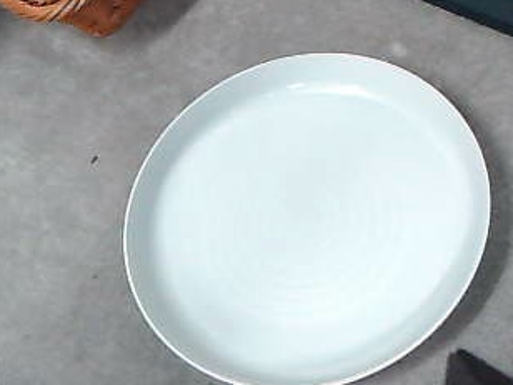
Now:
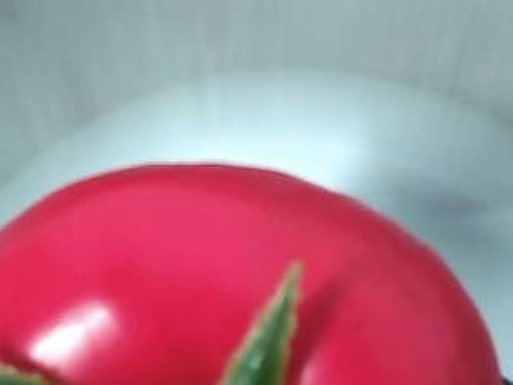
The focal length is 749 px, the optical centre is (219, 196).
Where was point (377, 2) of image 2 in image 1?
[311, 25]
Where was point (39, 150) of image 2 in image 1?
[174, 117]
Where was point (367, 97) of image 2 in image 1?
[309, 53]
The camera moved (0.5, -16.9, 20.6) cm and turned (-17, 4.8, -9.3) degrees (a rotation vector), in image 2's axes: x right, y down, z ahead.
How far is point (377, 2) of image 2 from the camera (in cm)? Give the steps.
Match in image 1: (311, 25)
Lens distortion: small
Corrected for the turn = (311, 25) rotated by (17, -4.8, 9.3) degrees = (304, -215)
Disparity in y = -215 - 2 = -217 px
Pixels from centre = -215 - 196 = -411 px
Depth = (focal length * move down - pixels from centre * move ahead) / disparity = (749 * (-16.9) - (-411) * 20.6) / (-217) = (-12658.1 - (-8466.6)) / (-217) = -4191.5 / (-217) = 19.3 cm
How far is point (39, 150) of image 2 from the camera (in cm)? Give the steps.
Match in image 1: (174, 117)
Lens distortion: small
Corrected for the turn = (174, 117) rotated by (17, -4.8, 9.3) degrees = (138, -136)
Disparity in y = -136 - 150 = -286 px
Pixels from centre = -136 - 196 = -332 px
Depth = (focal length * move down - pixels from centre * move ahead) / disparity = (749 * (-16.9) - (-332) * 20.6) / (-286) = (-12658.1 - (-6839.2)) / (-286) = -5818.9 / (-286) = 20.3 cm
